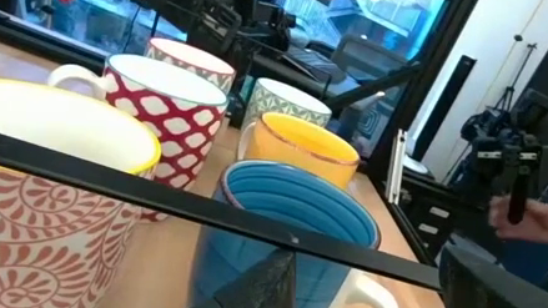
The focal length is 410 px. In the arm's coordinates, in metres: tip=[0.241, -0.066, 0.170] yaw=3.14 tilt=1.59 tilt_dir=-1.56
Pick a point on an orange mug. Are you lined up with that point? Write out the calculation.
Orange mug: pixel (293, 152)
Where the gripper would land if lowered straight down: (366, 260)
Offset right in the picture ~ -0.027 m
Offset up in the picture ~ 0.180 m
Picture right, in the arm's axes = (cos(yaw), sin(yaw)) = (cos(3.14), sin(3.14)) = (-1.000, 0.002)
Picture up, in the arm's axes = (-sin(yaw), cos(yaw)) = (-0.002, -1.000)
Move = offset right * picture right + offset up * picture up = -0.027 * (-1.000, 0.002) + 0.180 * (-0.002, -1.000) = (0.027, -0.180) m
Target = tip + move = (0.241, -0.066) + (0.027, -0.180) = (0.268, -0.246) m
Distance to move = sqrt(0.027**2 + (-0.180)**2) = 0.182 m
Lined up (within 0.02 m)? 0.182 >= 0.02, so no
